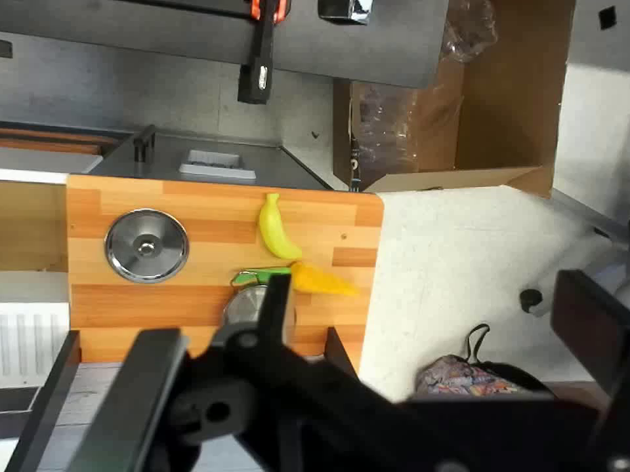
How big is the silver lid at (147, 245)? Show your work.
Physical size ≈ 9.4 cm
Edge pixels: (105, 245), (188, 245)
Size in the image = 188 − 105 = 83 px
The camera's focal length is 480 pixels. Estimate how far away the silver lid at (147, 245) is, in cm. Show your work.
Depth = focal length × physical size ÷ size in the image = 480 × 9.4 ÷ 83 = 54.4 cm
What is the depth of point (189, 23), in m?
0.527
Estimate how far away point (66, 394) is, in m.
0.561
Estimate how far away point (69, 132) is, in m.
0.973
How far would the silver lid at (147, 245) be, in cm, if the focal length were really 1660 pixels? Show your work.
Depth = focal length × physical size ÷ size in the image = 1660 × 9.4 ÷ 83 = 188.0 cm
